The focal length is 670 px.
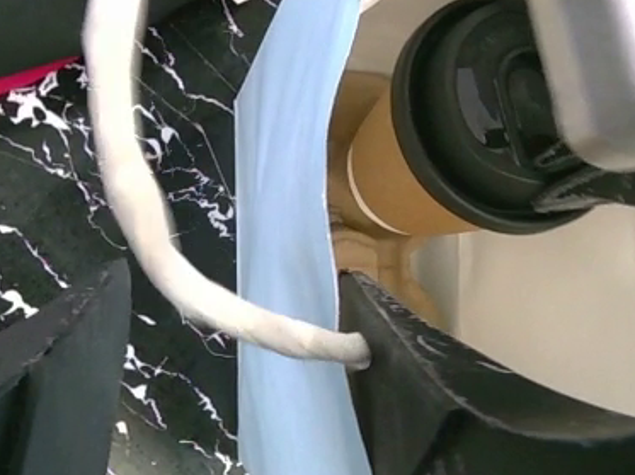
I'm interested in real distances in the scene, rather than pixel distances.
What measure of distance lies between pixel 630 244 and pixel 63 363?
22.7 cm

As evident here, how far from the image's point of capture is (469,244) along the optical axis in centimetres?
35.4

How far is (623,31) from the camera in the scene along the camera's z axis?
0.223 ft

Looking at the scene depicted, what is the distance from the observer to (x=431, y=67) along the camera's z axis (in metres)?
0.23

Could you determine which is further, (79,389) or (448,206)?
(448,206)

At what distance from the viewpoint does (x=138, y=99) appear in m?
0.38

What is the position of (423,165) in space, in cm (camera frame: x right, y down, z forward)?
(3.5, -2.4, 23.0)

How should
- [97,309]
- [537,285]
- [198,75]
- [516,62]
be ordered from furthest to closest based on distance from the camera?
[198,75], [537,285], [516,62], [97,309]

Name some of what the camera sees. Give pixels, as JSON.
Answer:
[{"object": "white cord handle", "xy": [125, 74]}]

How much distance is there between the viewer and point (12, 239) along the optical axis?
1.164 feet

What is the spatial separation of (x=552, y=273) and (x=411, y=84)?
117 millimetres

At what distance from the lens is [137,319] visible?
36.8 cm

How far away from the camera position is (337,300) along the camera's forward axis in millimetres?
142

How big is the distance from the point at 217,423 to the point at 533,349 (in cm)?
17.4

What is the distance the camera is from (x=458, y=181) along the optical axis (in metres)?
0.23

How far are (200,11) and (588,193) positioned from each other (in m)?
0.28

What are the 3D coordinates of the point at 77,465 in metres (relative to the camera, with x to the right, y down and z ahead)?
(-0.035, 0.033, 0.095)

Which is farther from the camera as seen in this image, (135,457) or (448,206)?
(135,457)
